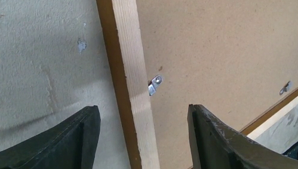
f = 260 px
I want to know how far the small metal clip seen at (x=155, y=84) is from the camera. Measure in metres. Somewhere near 0.181 m.
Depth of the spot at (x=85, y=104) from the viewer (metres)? About 0.166 m.
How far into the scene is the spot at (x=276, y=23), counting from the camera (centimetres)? Approximately 24.8 cm.
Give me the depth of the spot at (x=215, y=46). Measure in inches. The spot at (x=215, y=46) sits about 8.1 in away.
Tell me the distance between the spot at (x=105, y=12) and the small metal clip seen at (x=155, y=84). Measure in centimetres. About 6.3 cm.
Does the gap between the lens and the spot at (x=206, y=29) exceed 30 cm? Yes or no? no
